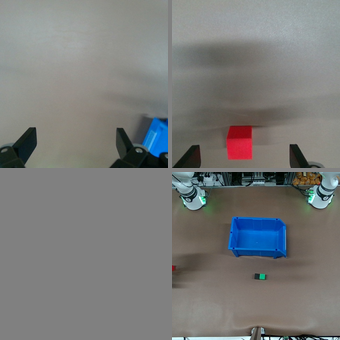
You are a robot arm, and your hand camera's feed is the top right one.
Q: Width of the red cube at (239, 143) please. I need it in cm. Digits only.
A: 3.6
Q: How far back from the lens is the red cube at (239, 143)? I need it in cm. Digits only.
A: 20.8
